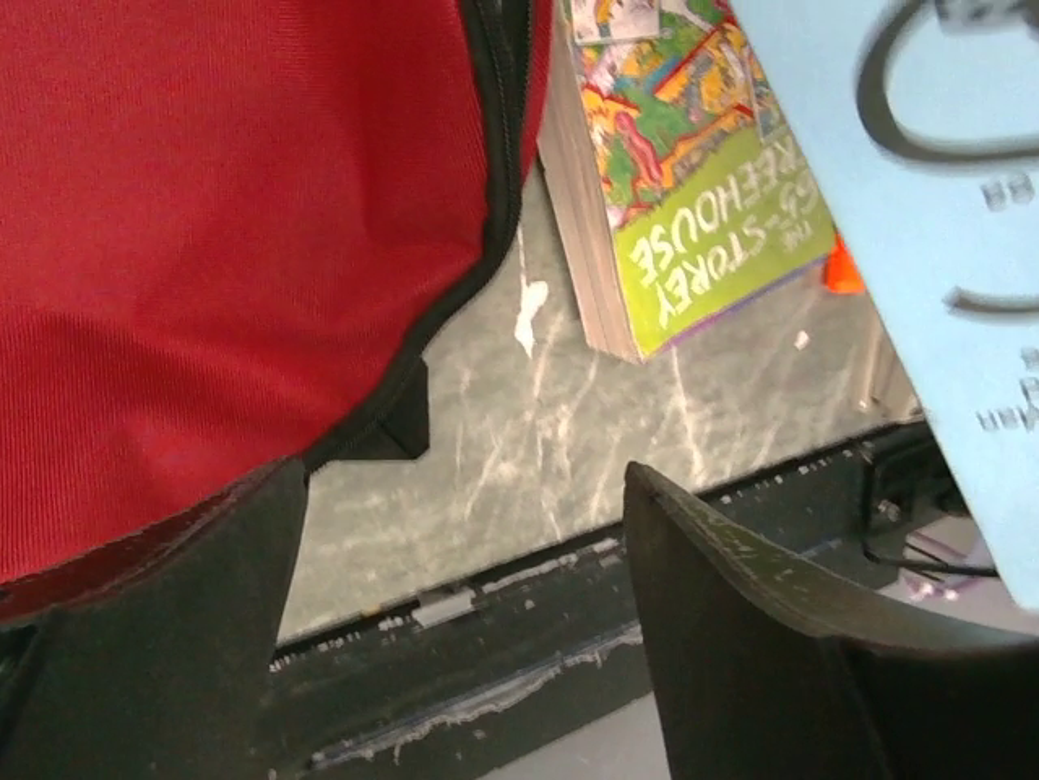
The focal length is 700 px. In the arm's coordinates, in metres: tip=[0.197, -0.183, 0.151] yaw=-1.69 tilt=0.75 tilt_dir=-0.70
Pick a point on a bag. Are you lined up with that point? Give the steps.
Bag: at (166, 203)
Spot straight below the gripper: (354, 385)
Error right in the picture ~ -0.048 m
Error up in the picture ~ 0.055 m
Picture right, in the arm's axes = (cos(yaw), sin(yaw)) = (cos(-1.69), sin(-1.69)) = (-0.119, -0.993)
Picture up, in the arm's axes = (-sin(yaw), cos(yaw)) = (0.993, -0.119)
Move = error right * picture right + error up * picture up = -0.048 * (-0.119, -0.993) + 0.055 * (0.993, -0.119) = (0.060, 0.041) m
New position = tip + move = (0.197, -0.183) + (0.060, 0.041) = (0.257, -0.142) m
Length of the move = sqrt(0.060**2 + 0.041**2) = 0.073 m
Lined up (within 0.02 m)? 0.073 >= 0.02, so no
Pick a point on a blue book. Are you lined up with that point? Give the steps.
Blue book: at (982, 112)
Spot straight below the gripper: (354, 385)
Error right in the picture ~ 0.071 m
Error up in the picture ~ 0.073 m
Picture right, in the arm's axes = (cos(yaw), sin(yaw)) = (cos(-1.69), sin(-1.69)) = (-0.119, -0.993)
Picture up, in the arm's axes = (-sin(yaw), cos(yaw)) = (0.993, -0.119)
Move = error right * picture right + error up * picture up = 0.071 * (-0.119, -0.993) + 0.073 * (0.993, -0.119) = (0.064, -0.079) m
New position = tip + move = (0.197, -0.183) + (0.064, -0.079) = (0.261, -0.262) m
Length of the move = sqrt(0.064**2 + (-0.079)**2) = 0.102 m
Lined up (within 0.02 m)? 0.102 >= 0.02, so no
